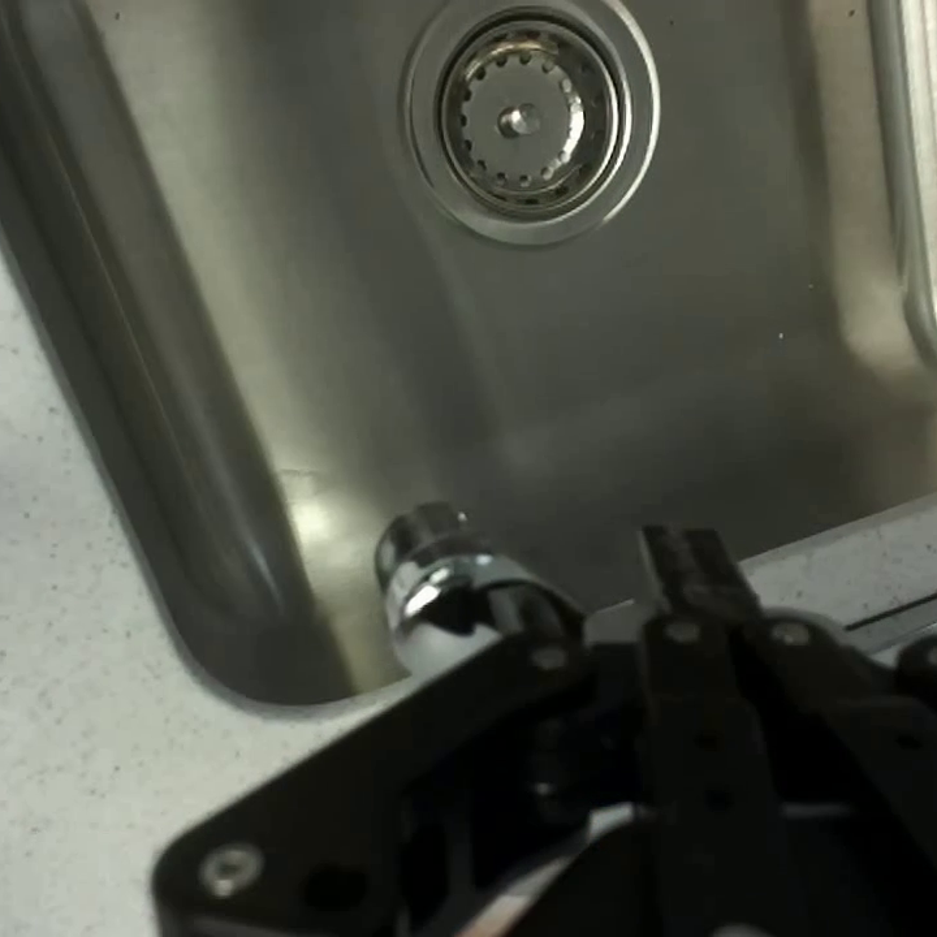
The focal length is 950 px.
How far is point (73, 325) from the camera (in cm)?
34.3
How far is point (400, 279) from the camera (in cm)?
43.0
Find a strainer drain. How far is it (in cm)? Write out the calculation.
Pixel: (532, 82)
Endpoints: (409, 122), (656, 122)
Size in the image = 656 - 409 = 247 px
Physical size: about 11.5 cm
Depth = focal length * physical size / size in the image = 950 * 11.5 / 247 = 44.2 cm
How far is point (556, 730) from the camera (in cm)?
11.8
